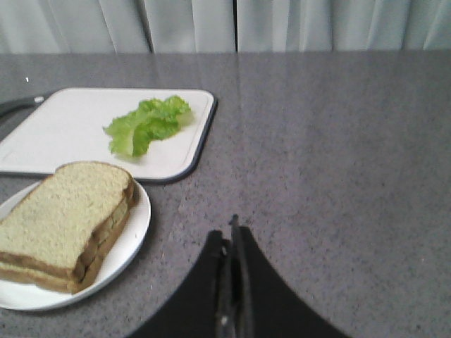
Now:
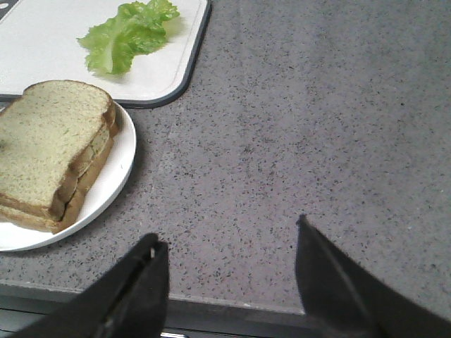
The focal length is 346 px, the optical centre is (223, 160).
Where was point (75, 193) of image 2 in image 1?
[94, 258]
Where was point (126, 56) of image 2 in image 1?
[144, 142]
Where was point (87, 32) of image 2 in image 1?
[111, 122]
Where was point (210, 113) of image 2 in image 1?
[215, 190]
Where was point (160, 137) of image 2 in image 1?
[171, 210]
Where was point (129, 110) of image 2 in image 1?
[145, 187]
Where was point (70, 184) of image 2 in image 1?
[92, 249]
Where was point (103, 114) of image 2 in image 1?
[124, 190]
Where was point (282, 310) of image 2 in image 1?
out of view
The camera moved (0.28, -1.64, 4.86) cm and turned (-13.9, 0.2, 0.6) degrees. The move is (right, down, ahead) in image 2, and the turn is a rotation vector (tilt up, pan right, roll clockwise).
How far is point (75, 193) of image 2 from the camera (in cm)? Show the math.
Match in image 1: (94, 258)
Lens distortion: small
Without the rotation = (94, 258) rotated by (13.9, -0.2, -0.6) degrees = (98, 173)
Disparity in x = 98 - 75 = 23 px
Pixels from centre = 98 - 223 = -125 px
Depth = (focal length · move right - pixels from centre · move ahead) / disparity = (346 · 0.28 - (-125) · 4.86) / 23 = (96.88 - (-607.5)) / 23 = 704.38 / 23 = 30.6 cm
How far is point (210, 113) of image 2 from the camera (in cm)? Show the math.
Match in image 1: (215, 190)
Lens distortion: small
Without the rotation = (215, 190) rotated by (13.9, -0.2, -0.6) degrees = (214, 106)
Disparity in y = 106 - 113 = -7 px, too small to triangulate
Depth ≈ 37.4 cm
